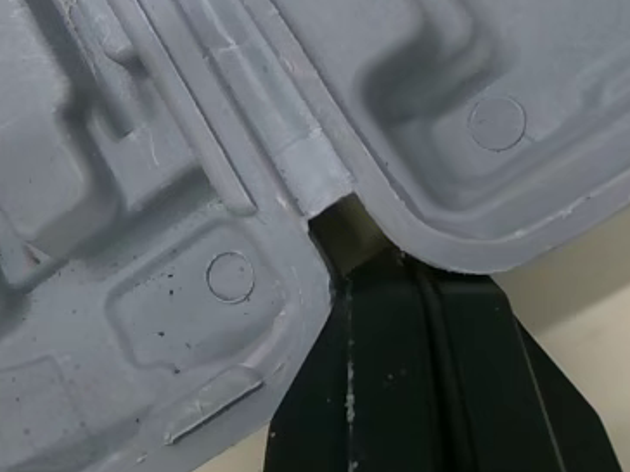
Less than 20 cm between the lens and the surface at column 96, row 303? Yes
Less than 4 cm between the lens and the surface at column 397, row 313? No
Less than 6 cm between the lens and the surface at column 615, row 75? No
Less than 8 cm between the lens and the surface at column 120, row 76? No
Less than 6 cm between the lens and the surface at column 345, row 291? No
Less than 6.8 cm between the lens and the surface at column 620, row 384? No
